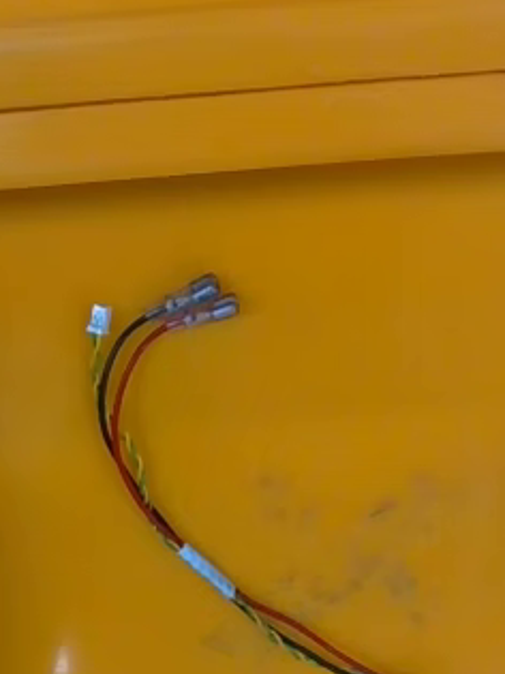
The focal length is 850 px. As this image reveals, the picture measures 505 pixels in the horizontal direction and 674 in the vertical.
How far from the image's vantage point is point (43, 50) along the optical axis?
0.544ft

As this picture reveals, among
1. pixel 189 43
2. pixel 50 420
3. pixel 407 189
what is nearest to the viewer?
pixel 189 43

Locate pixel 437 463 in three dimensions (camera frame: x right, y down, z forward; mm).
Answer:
(57, 39, 260)

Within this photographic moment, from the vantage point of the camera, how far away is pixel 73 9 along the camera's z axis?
0.731ft

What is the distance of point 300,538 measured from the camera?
26.9cm

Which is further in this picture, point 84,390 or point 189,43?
point 84,390

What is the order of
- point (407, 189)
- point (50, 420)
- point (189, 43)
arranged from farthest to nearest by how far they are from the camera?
point (50, 420)
point (407, 189)
point (189, 43)

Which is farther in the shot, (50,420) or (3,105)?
(50,420)

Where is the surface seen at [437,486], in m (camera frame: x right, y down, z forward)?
(0.058, 0.047, 0.262)

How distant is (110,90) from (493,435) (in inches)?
6.14

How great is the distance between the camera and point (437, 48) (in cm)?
16.5

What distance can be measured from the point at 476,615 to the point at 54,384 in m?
0.156

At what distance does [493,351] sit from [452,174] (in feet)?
0.176

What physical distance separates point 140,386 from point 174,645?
9.4 centimetres

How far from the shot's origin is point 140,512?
26.7 cm

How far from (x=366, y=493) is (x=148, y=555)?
73 millimetres

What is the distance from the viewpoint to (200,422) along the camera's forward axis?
25.7 cm

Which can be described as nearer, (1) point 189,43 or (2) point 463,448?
(1) point 189,43

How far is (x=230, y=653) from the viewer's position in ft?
0.928

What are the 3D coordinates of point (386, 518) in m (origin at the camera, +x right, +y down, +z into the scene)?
(0.042, 0.058, 0.266)

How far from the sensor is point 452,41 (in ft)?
0.539

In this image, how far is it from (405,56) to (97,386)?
0.441 feet

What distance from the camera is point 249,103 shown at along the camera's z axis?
0.168 meters
